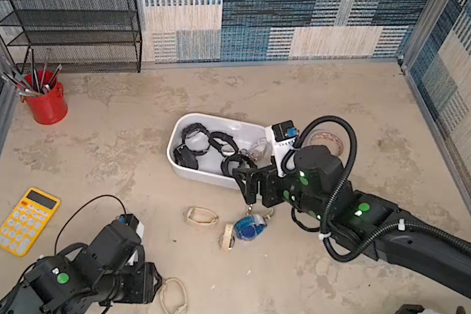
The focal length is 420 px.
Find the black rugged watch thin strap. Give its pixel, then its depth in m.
(196, 137), 1.068 m
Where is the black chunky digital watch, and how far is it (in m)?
(184, 157), 0.962 m
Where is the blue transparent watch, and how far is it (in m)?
(248, 227), 0.854 m
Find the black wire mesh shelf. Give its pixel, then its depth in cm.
(68, 9), 112.1 cm
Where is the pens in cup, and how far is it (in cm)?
(32, 85), 106.7 cm
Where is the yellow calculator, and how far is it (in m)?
(27, 224), 0.915 m
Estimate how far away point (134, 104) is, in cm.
114.2
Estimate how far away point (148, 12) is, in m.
1.127
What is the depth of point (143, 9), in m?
1.126
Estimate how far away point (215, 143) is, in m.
1.034
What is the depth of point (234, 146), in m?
1.018
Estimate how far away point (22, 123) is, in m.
1.111
